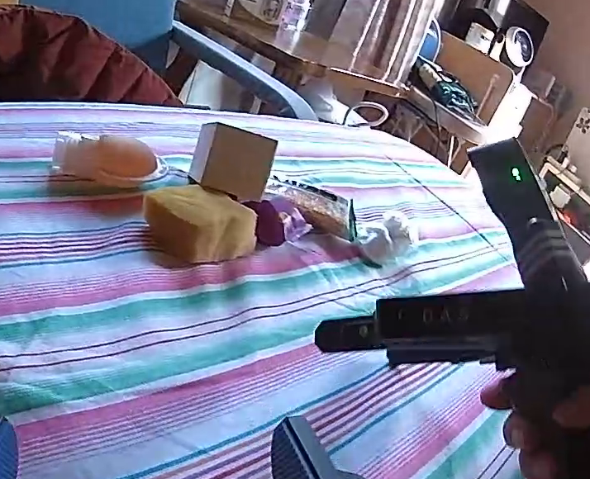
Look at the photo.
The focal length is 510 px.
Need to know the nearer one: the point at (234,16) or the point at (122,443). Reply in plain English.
Of the point at (234,16) and the point at (122,443), the lower depth value goes to the point at (122,443).
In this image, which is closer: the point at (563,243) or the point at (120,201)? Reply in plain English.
Of the point at (563,243) and the point at (120,201), the lower depth value goes to the point at (563,243).
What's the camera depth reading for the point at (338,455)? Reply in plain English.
From where the picture was taken, the point at (338,455) is about 25.7 centimeters away.
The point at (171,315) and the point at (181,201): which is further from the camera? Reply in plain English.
Between the point at (171,315) and the point at (181,201), the one lying at greater depth is the point at (181,201).
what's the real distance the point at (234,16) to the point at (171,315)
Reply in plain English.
Going straight from the point at (234,16) to the point at (171,315) covers 123.6 centimeters.
